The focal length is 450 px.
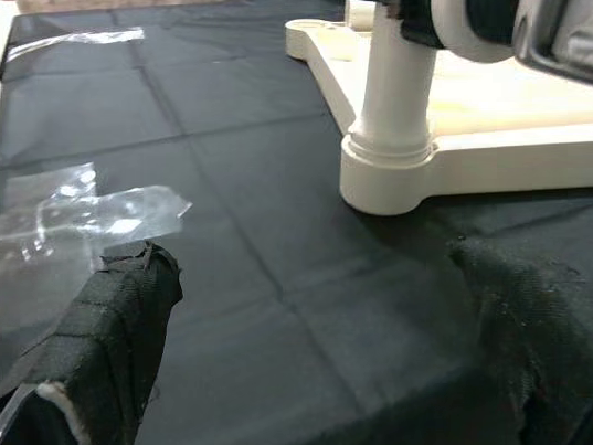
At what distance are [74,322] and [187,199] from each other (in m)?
0.22

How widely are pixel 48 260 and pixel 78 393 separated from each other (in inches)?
7.81

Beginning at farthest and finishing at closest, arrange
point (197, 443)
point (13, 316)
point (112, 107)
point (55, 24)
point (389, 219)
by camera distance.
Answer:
1. point (55, 24)
2. point (112, 107)
3. point (389, 219)
4. point (13, 316)
5. point (197, 443)

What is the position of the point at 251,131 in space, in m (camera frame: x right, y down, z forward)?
(-0.037, -0.073, 0.361)

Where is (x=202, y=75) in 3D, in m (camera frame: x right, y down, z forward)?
(-0.102, -0.157, 0.478)

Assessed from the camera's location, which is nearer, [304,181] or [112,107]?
[304,181]

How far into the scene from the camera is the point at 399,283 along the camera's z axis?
0.732ft

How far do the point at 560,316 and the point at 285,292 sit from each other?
154 mm

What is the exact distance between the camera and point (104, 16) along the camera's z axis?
2.417ft

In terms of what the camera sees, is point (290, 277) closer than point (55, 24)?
Yes

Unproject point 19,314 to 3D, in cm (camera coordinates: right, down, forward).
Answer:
(-12.8, 4.2, 20.2)

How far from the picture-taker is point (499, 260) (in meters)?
0.09

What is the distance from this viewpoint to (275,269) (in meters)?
0.23

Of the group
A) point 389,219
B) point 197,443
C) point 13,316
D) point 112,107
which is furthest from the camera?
point 112,107

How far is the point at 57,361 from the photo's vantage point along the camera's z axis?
0.06 metres

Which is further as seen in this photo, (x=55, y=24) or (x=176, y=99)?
(x=55, y=24)

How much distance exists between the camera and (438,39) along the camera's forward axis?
8.16 inches

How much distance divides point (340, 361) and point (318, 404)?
0.071 ft

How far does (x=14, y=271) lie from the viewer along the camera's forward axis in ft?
0.74

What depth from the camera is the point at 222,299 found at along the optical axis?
0.694 feet

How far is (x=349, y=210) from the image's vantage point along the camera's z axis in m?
0.27

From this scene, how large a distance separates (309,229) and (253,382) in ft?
0.34

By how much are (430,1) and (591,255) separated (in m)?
0.16
